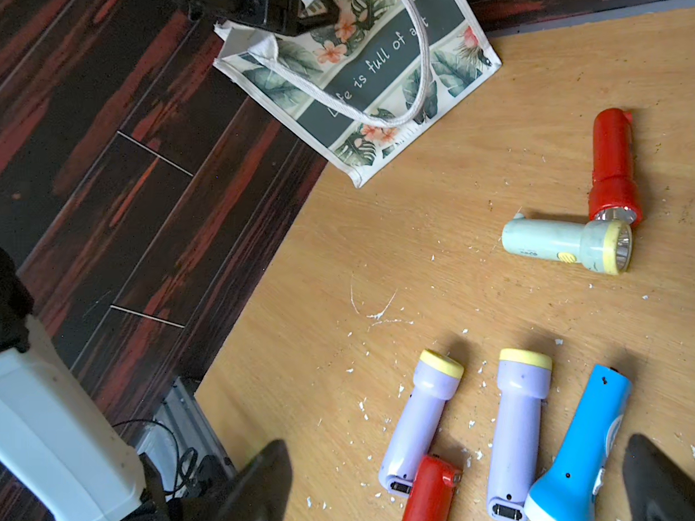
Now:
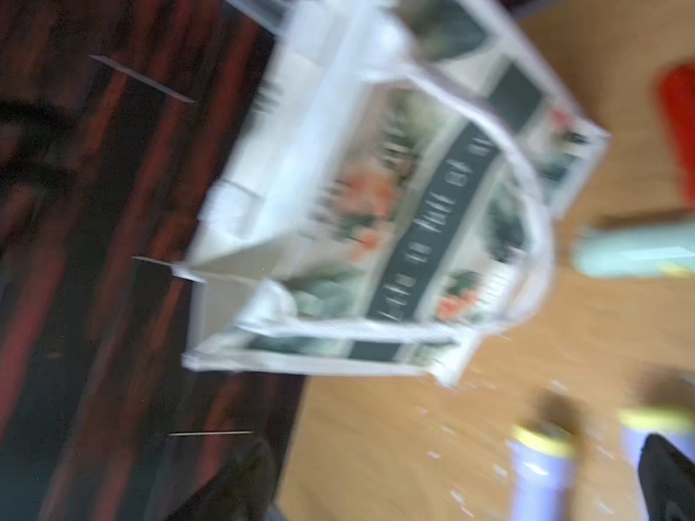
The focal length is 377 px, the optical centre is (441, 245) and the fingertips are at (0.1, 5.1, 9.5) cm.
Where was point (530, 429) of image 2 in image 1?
[433, 353]
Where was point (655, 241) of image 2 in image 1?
[560, 234]
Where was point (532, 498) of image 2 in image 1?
[418, 401]
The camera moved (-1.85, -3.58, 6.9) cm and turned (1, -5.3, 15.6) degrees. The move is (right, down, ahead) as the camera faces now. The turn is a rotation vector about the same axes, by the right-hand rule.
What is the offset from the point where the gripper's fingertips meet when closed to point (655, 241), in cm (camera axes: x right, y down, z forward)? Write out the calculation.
Same point in image 1: (560, 234)
Lens distortion: small
Without the rotation = (560, 234) rotated by (-1, 5.3, -15.6) degrees = (592, 203)
Parallax in x = 592 - 655 = -63 px
Pixels from centre = 592 - 441 = 151 px
Depth = (focal length · move right - pixels from centre · move ahead) / parallax = (377 · (-1.85) - 151 · 6.9) / (-63) = (-697.45 - 1041.9) / (-63) = -1739.35 / (-63) = 27.6 cm
Right of the camera = (x - centre x) · depth / focal length = (655 - 441) · 27.6 / 377 = 15.7 cm
Down from the camera = (y - centre y) · depth / focal length = (241 - 245) · 27.6 / 377 = -0.3 cm
From the fingertips = (right, down, depth) - fingertips = (15.7, -0.3, 27.6) - (0.1, 5.1, 9.5) = (15.6, -5.4, 18.1) cm
Between the fingers? no
